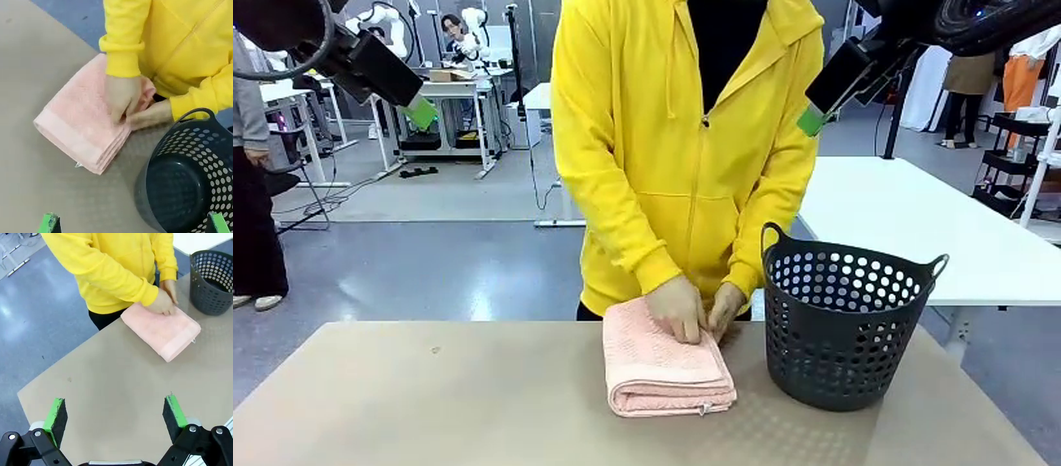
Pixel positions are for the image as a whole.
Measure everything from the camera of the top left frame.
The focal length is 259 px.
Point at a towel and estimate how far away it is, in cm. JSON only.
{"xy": [81, 116], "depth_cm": 58.2}
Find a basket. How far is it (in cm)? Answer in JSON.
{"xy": [198, 184], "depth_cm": 65.8}
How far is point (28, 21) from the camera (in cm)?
68.7
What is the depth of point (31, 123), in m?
0.622
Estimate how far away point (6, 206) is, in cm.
56.4
